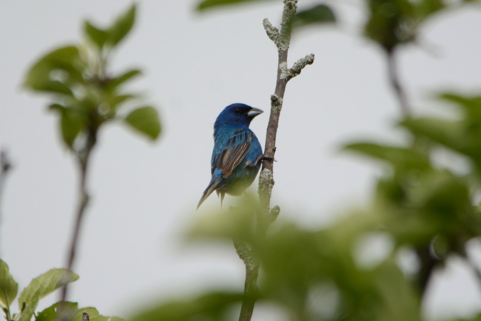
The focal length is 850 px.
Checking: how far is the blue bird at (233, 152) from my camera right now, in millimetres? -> The blue bird at (233, 152) lies at roughly 885 mm from the camera.
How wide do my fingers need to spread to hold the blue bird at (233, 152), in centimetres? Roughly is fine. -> The span of the blue bird at (233, 152) from edge to edge is 5 cm.
